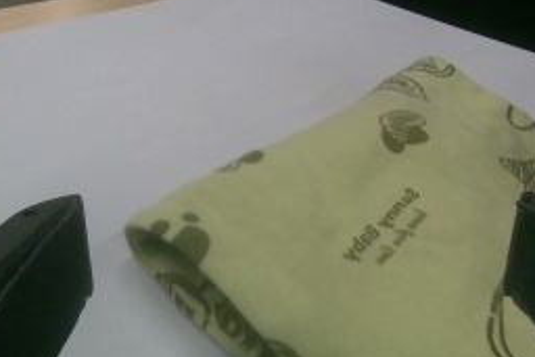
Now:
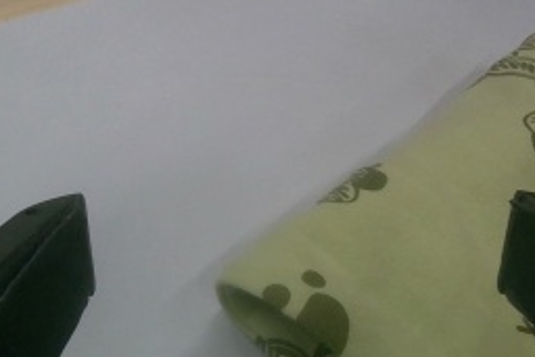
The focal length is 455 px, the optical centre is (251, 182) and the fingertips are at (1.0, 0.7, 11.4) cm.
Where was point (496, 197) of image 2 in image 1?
[346, 169]
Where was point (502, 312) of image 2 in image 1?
[332, 243]
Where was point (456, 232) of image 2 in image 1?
[309, 192]
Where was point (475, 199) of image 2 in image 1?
[329, 170]
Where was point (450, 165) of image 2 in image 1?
[315, 147]
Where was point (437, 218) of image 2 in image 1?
[297, 182]
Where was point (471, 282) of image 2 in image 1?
[312, 224]
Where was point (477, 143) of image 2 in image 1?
[340, 132]
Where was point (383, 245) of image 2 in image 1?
[250, 198]
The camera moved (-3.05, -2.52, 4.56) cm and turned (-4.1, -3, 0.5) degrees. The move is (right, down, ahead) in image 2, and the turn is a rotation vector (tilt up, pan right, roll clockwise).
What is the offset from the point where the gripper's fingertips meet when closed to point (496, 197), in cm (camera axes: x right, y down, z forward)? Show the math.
In image 1: (346, 169)
Lens distortion: small
Corrected for the turn = (346, 169) rotated by (4.1, 3, -0.5) degrees = (371, 135)
Parallax in x = 371 - 496 = -125 px
Pixels from centre = 371 - 251 = 120 px
Depth = (focal length * move right - pixels from centre * move ahead) / parallax = (455 * (-3.05) - 120 * 4.56) / (-125) = (-1387.75 - 547.2) / (-125) = -1934.95 / (-125) = 15.5 cm
Right of the camera = (x - centre x) * depth / focal length = (496 - 251) * 15.5 / 455 = 8.3 cm
Down from the camera = (y - centre y) * depth / focal length = (197 - 182) * 15.5 / 455 = 0.5 cm
Offset = (right, down, depth) - fingertips = (8.3, 0.5, 15.5) - (1.0, 0.7, 11.4) = (7.3, -0.2, 4.1) cm
Between the fingers? no
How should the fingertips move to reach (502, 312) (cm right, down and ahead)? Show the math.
In image 1: (332, 243)
Lens distortion: small
Corrected for the turn = (332, 243) rotated by (4.1, 3, -0.5) degrees = (357, 210)
Parallax in x = 357 - 502 = -145 px
Pixels from centre = 357 - 251 = 106 px
Depth = (focal length * move right - pixels from centre * move ahead) / parallax = (455 * (-3.05) - 106 * 4.56) / (-145) = (-1387.75 - 483.36) / (-145) = -1871.11 / (-145) = 12.9 cm
Right of the camera = (x - centre x) * depth / focal length = (502 - 251) * 12.9 / 455 = 7.1 cm
Down from the camera = (y - centre y) * depth / focal length = (312 - 182) * 12.9 / 455 = 3.7 cm
Offset = (right, down, depth) - fingertips = (7.1, 3.7, 12.9) - (1.0, 0.7, 11.4) = (6.1, 3.0, 1.5) cm
Between the fingers? no
